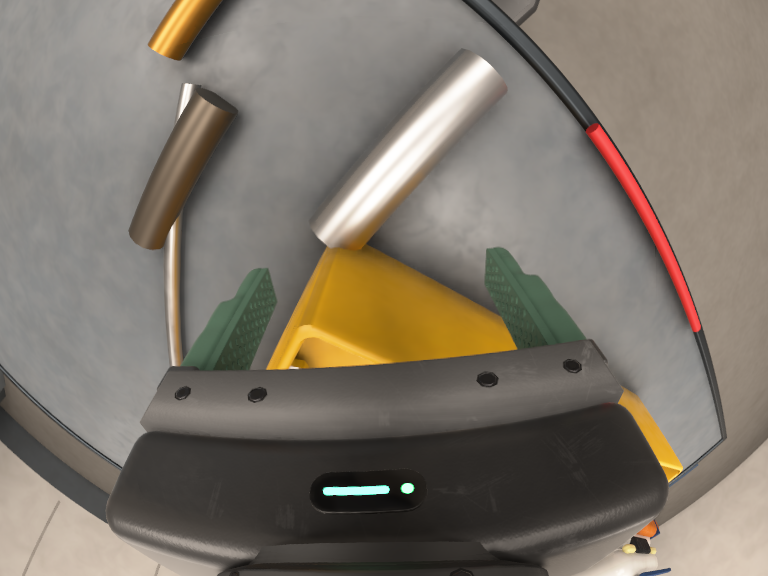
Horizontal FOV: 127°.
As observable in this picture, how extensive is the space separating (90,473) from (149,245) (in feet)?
13.275

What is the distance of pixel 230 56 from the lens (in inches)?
10.71

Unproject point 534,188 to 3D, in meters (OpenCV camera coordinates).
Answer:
(0.162, -0.107, 0.339)

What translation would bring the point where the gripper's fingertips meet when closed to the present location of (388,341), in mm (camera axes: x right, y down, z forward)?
(6, 43, 72)

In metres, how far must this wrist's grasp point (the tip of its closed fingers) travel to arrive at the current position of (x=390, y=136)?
0.172

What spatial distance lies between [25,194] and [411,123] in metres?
0.589

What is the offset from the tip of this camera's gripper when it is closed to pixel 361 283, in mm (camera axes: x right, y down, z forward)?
(-16, 2, 121)

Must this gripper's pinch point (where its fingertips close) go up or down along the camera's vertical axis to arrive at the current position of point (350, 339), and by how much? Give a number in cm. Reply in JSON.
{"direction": "down", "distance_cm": 3.8}

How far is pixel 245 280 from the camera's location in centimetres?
14.9

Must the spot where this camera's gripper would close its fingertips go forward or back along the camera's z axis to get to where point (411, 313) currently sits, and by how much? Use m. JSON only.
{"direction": "forward", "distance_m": 0.125}

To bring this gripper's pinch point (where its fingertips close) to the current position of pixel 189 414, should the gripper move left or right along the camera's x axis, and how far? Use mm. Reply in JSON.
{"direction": "left", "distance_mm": 41}

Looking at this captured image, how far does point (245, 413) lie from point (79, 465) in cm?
433.2

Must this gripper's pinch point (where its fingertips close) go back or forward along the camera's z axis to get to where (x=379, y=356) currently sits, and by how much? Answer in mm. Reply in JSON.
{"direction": "forward", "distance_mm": 54}

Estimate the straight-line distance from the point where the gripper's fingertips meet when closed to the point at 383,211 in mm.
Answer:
160

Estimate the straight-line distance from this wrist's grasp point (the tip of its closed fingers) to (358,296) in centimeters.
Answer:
10.3

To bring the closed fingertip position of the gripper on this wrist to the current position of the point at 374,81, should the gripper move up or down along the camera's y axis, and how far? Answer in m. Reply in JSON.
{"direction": "up", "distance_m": 0.192}

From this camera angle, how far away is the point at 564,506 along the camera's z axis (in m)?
0.042

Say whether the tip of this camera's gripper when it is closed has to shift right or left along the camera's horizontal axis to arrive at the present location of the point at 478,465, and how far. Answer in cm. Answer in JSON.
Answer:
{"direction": "right", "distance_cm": 1.9}

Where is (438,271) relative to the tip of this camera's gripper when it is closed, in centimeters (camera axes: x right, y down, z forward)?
(6.4, -1.3, 22.2)

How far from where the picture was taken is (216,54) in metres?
0.269
